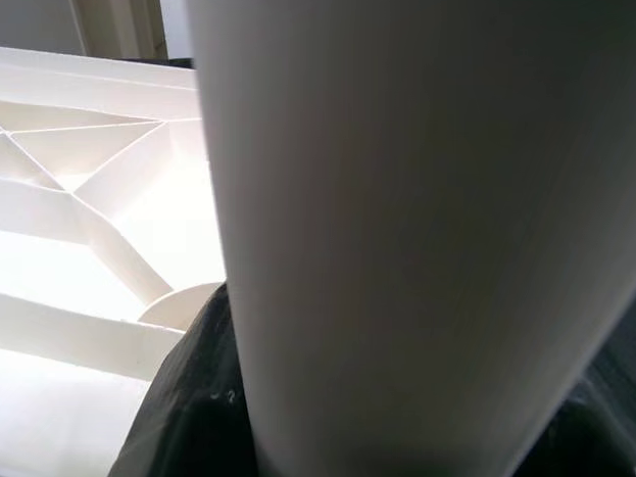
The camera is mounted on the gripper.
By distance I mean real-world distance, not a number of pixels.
Distance between the spot at (x=281, y=218) and the spot at (x=489, y=118) please
Answer: 2.6 centimetres
Compute the depth of the spot at (x=538, y=175) in camera coordinates.
Answer: 4.3 centimetres
Quick sanity check: the spot at (x=489, y=118) more than 2 centimetres out from the camera? True or false?
Answer: true
the depth at the spot at (x=414, y=12)?
Answer: 3.8 centimetres
Depth reading at the spot at (x=248, y=443)?
Answer: 6.2 centimetres
Give an estimate of the distance between the spot at (x=319, y=120) and the spot at (x=197, y=350).
Answer: 4.0 centimetres
The spot at (x=281, y=218) is how far from the camera?
Answer: 5.2 centimetres
